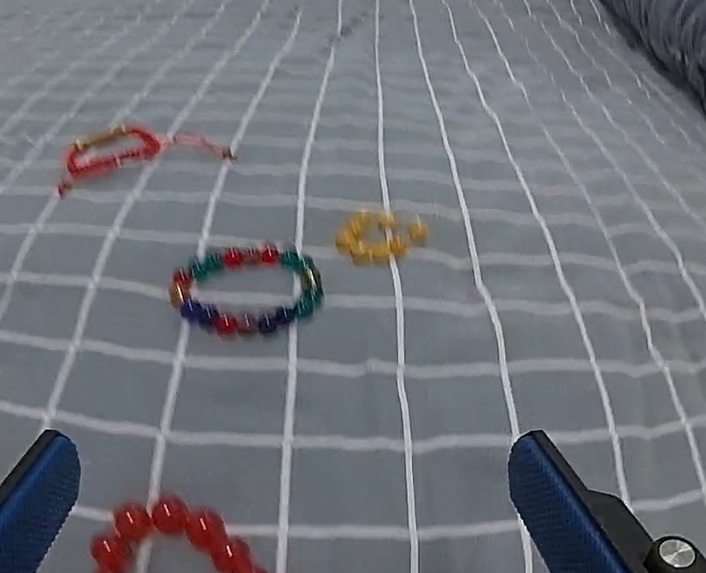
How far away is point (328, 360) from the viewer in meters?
0.230

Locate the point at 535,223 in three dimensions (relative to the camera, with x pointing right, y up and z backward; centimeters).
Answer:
(11.4, 3.9, -31.8)

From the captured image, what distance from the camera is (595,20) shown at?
0.754 m

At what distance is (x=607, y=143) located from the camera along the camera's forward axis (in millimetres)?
429

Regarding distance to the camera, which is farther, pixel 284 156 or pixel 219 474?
pixel 284 156

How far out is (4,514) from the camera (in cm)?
6.8

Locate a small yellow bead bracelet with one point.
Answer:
(377, 236)

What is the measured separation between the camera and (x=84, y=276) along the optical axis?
0.241m

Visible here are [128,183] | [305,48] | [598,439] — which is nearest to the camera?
[598,439]

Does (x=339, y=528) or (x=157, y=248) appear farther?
(x=157, y=248)

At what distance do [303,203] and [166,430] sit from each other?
15.6 centimetres

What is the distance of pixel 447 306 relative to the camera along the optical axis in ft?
0.857

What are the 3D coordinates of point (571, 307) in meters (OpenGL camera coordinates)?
(0.118, -0.011, -0.270)

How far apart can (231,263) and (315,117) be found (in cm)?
17.5

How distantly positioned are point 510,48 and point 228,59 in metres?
0.343

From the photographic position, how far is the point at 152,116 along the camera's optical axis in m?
0.372

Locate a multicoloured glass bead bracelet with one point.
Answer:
(249, 290)

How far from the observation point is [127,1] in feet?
1.988

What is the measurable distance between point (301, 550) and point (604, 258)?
0.241 metres

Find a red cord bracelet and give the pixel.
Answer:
(113, 152)
